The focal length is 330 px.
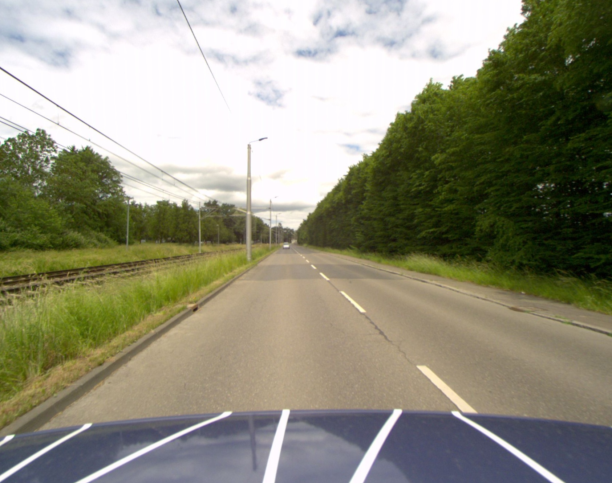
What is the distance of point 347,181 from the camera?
4686 centimetres

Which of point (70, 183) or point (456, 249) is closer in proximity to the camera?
point (456, 249)

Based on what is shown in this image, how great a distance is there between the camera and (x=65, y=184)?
39655 mm

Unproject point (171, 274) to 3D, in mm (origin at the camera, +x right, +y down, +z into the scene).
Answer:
(-3557, 861, 8479)

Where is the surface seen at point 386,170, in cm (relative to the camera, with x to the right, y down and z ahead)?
(669, -601, 2867)

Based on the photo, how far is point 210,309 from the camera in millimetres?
8345

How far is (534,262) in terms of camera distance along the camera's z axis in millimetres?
14083

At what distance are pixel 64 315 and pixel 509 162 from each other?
57.0 feet

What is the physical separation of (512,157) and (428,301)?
8.48m

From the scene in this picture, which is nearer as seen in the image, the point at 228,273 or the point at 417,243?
the point at 228,273

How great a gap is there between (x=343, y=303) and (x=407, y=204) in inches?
727

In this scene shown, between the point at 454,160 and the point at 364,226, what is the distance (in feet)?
68.2

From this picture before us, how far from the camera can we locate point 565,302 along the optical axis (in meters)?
8.87

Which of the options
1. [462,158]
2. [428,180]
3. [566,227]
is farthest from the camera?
[428,180]

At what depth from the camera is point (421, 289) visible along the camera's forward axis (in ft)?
39.5

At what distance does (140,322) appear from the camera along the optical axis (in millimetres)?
6197

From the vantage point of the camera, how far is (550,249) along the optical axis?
12.4 metres

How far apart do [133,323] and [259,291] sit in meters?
5.35

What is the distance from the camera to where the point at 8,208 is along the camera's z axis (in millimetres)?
28033

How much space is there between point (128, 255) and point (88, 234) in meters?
8.85

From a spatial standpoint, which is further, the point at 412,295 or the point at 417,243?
the point at 417,243

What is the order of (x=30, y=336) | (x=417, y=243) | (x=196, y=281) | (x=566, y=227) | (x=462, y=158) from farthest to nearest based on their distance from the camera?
(x=417, y=243) → (x=462, y=158) → (x=566, y=227) → (x=196, y=281) → (x=30, y=336)

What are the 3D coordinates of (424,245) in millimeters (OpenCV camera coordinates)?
(8419, 276, 24453)
